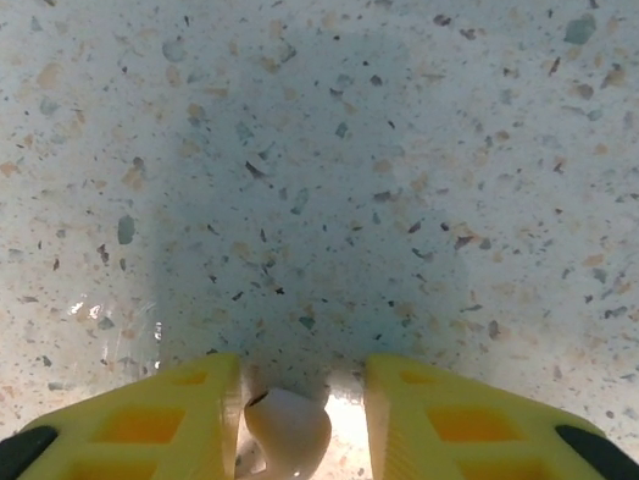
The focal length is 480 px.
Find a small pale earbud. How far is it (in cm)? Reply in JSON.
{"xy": [288, 425], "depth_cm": 8.8}
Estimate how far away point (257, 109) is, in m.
0.083
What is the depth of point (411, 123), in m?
0.082
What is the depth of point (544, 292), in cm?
8.7
